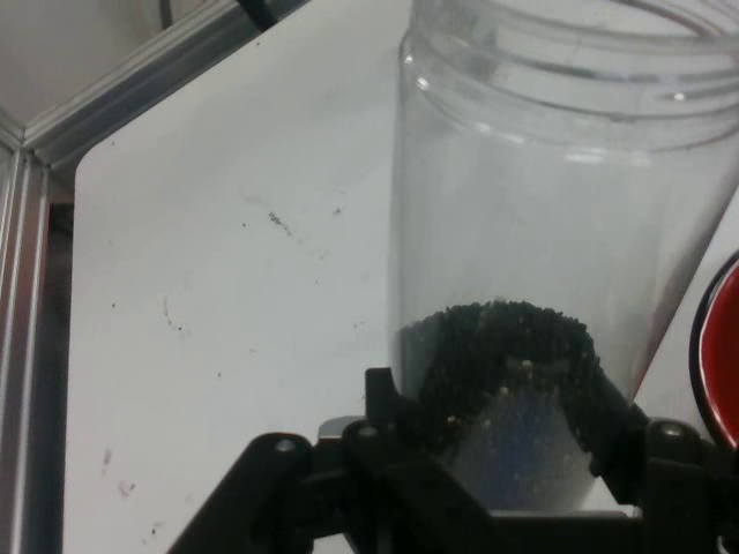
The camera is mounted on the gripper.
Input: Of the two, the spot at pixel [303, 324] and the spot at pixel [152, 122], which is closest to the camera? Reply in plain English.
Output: The spot at pixel [303, 324].
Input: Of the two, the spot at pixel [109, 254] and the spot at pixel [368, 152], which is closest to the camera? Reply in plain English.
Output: The spot at pixel [368, 152].
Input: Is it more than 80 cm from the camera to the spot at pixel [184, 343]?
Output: No
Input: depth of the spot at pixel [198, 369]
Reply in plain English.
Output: I'd estimate 51.2 cm.
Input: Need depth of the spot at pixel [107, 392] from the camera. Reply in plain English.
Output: Maybe 54.6 cm.
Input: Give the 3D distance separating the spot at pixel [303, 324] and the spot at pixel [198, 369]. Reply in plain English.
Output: Somewhere around 9.0 cm.
